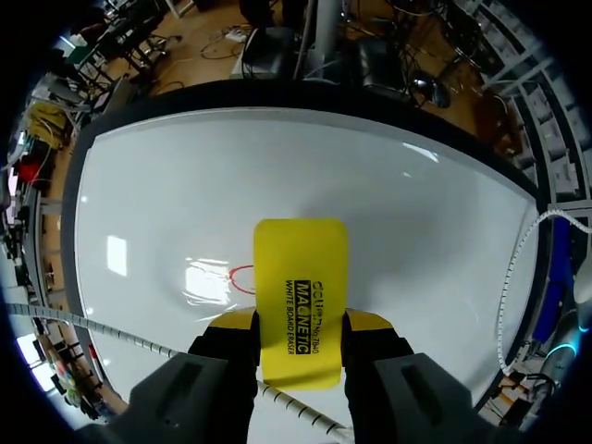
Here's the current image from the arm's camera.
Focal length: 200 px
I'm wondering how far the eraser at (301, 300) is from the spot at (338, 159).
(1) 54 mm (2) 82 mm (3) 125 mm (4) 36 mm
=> (3) 125 mm
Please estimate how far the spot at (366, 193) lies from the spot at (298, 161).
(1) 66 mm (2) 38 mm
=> (1) 66 mm
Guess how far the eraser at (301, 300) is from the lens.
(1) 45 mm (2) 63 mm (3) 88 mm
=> (3) 88 mm
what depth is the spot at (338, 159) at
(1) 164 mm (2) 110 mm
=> (1) 164 mm
